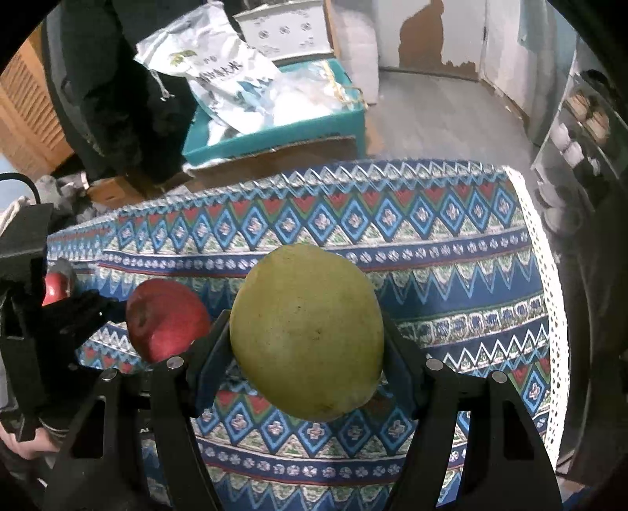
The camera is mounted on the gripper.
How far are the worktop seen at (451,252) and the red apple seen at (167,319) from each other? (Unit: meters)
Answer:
0.256
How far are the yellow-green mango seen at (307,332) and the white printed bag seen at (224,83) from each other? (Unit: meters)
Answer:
0.483
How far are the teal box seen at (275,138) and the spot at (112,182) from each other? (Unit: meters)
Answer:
0.774
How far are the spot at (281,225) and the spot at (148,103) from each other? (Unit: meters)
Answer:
0.558
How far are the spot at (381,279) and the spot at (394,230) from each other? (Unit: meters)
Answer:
0.053
